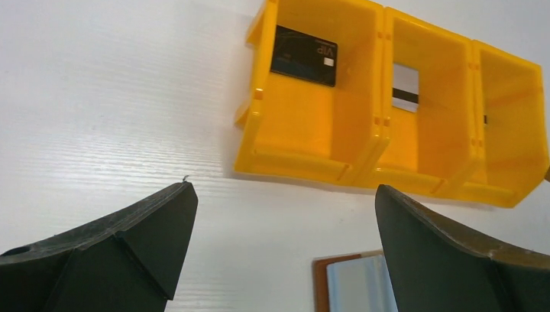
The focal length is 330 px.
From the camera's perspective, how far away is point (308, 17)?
1.111 feet

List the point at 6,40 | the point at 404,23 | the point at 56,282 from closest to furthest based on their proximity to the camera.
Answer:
1. the point at 56,282
2. the point at 6,40
3. the point at 404,23

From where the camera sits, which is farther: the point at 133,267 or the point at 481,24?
the point at 481,24

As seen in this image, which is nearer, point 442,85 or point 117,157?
point 117,157

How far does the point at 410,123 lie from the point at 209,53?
254 mm

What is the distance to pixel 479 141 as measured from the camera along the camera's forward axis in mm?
335

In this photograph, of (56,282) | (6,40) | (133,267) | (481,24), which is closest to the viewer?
(56,282)

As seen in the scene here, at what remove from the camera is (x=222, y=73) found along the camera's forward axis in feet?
1.112

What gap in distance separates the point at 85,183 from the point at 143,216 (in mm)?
217

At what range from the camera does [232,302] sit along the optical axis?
12.12 inches

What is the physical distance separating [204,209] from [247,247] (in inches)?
2.18

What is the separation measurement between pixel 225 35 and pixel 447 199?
330 millimetres

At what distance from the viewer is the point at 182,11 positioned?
33.6 centimetres

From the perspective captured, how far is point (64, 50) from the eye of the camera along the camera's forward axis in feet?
0.973

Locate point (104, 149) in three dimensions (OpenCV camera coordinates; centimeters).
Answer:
(-14.7, -0.6, 29.4)

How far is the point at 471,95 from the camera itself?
0.345 metres

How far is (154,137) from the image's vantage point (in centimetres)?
30.9

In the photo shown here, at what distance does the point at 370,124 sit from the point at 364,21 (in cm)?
11.2

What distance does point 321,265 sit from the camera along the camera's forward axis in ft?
1.108

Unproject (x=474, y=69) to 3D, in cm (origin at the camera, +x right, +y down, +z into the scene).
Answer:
(22.2, -9.6, 35.2)

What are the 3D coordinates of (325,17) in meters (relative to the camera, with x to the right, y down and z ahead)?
(0.051, -0.142, 0.334)

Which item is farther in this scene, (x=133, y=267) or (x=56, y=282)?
(x=133, y=267)

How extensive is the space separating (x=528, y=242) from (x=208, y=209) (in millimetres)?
446
